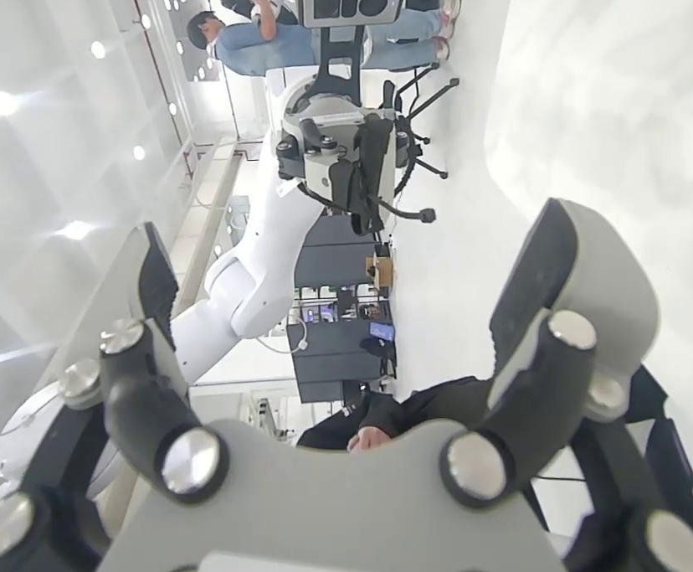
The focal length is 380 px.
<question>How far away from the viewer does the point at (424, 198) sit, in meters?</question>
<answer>3.153</answer>
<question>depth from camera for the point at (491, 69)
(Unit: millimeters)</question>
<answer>1630</answer>
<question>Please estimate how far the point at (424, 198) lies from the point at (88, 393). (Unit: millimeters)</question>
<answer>3255</answer>
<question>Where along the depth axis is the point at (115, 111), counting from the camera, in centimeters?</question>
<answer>478.2</answer>
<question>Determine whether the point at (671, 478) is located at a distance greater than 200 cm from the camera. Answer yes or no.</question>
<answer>no</answer>
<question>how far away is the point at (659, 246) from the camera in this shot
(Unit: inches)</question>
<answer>8.5</answer>
